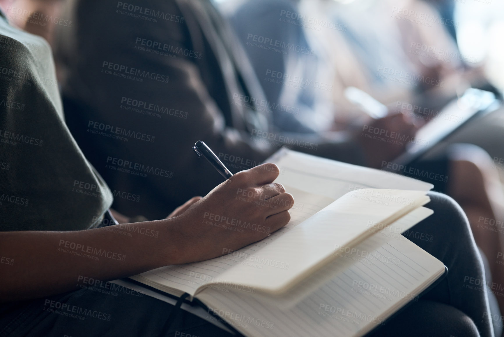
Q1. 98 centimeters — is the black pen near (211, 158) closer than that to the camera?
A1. yes

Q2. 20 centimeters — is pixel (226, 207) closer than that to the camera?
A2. no

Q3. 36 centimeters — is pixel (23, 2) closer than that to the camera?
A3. no

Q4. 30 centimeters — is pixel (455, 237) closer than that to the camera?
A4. no

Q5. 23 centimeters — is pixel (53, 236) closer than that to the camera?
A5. no

